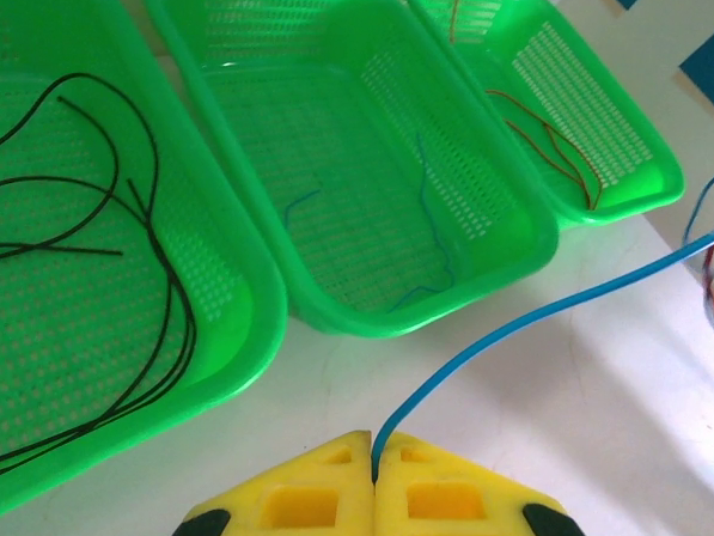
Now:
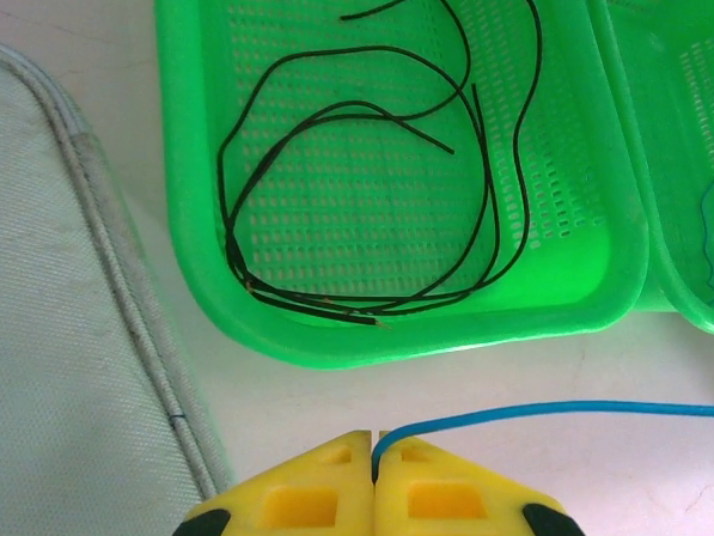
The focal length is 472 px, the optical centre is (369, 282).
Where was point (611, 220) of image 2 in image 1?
[247, 275]
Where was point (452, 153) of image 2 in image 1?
[121, 255]
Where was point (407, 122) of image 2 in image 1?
[56, 244]
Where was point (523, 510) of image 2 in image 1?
on the gripper
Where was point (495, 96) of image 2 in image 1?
[145, 185]
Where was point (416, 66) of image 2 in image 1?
[60, 184]
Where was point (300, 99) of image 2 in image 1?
out of view
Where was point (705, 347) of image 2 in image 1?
[462, 328]
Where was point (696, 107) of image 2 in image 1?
[388, 115]
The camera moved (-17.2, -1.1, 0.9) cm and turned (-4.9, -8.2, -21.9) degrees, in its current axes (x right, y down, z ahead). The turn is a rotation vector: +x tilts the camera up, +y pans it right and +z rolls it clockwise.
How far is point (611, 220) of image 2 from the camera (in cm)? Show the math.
Same point in image 1: (247, 275)
Lens distortion: small
With the camera's turn undone = (247, 275) rotated by (4.9, 8.2, 21.9) degrees = (333, 204)
Disparity in x = 333 − 611 = -278 px
Pixels from centre = 333 − 369 = -36 px
Depth = (focal length × move right − pixels from centre × move ahead) ÷ disparity = (472 × (-17.2) − (-36) × 0.9) ÷ (-278) = (-8118.4 − (-32.4)) ÷ (-278) = -8086 ÷ (-278) = 29.1 cm
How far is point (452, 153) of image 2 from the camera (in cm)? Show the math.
Same point in image 1: (121, 255)
Lens distortion: small
With the camera's turn undone = (121, 255) rotated by (4.9, 8.2, 21.9) degrees = (231, 143)
Disparity in x = 231 − 452 = -221 px
Pixels from centre = 231 − 369 = -138 px
Depth = (focal length × move right − pixels from centre × move ahead) ÷ disparity = (472 × (-17.2) − (-138) × 0.9) ÷ (-221) = (-8118.4 − (-124.2)) ÷ (-221) = -7994.2 ÷ (-221) = 36.2 cm
